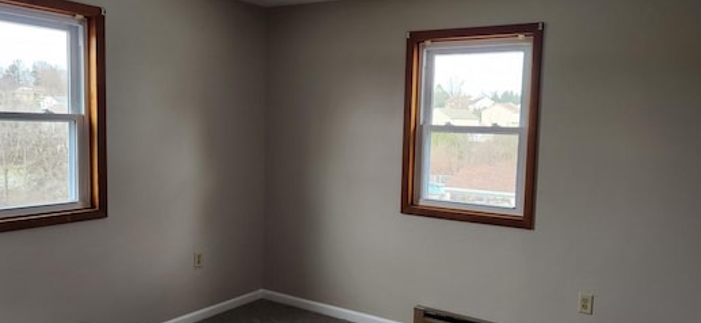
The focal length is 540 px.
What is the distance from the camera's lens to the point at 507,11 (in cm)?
309

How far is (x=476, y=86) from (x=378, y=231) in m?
1.15

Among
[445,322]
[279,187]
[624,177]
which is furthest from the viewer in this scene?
[279,187]

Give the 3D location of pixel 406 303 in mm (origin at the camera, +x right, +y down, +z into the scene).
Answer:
(367, 937, 3544)

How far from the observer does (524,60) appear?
3.12 m

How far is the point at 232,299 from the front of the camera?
392 cm

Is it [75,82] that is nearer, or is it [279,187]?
[75,82]

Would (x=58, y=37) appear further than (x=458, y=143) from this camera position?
No

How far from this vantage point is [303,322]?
3.70 meters

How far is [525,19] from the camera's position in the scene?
3.04 m

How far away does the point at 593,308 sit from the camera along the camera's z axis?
293 centimetres

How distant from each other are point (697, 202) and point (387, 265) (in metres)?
1.82

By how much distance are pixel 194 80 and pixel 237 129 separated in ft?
1.65

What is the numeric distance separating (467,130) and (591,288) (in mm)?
1136

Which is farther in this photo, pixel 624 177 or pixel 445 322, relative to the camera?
pixel 445 322

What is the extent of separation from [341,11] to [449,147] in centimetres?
119

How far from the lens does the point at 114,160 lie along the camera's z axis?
3.06 m

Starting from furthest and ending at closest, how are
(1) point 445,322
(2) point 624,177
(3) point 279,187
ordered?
(3) point 279,187 → (1) point 445,322 → (2) point 624,177

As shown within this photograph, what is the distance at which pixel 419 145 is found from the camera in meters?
3.51

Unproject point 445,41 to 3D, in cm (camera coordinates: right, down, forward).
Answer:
(58, -74, 333)

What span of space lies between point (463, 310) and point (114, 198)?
86.1 inches

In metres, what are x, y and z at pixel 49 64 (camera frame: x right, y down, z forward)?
(-1.58, -0.51, 2.84)

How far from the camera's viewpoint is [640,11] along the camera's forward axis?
9.01 feet
